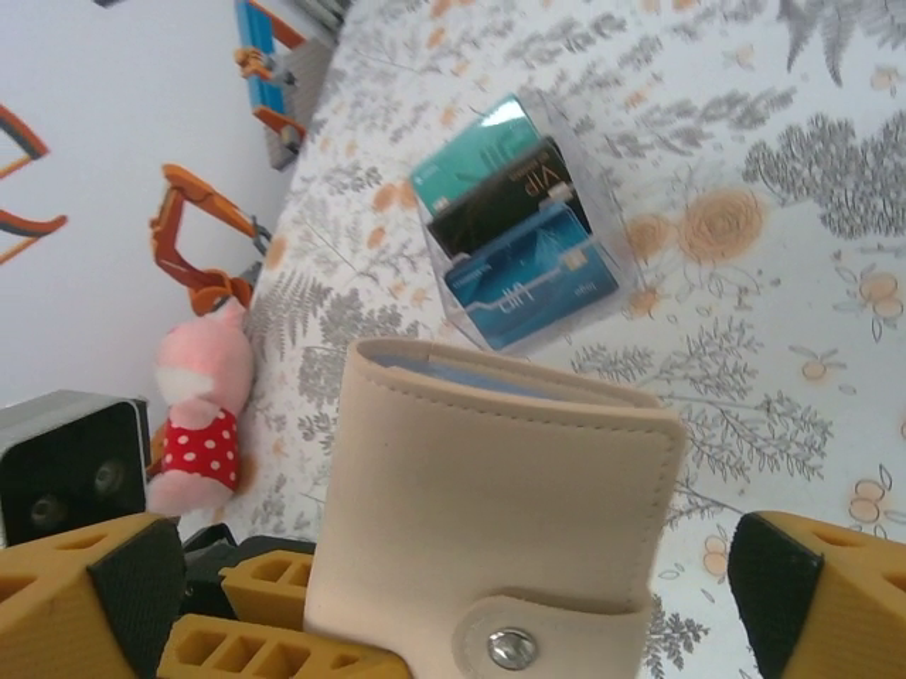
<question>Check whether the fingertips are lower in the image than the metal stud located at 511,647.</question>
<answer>No</answer>
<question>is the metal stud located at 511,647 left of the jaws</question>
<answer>No</answer>
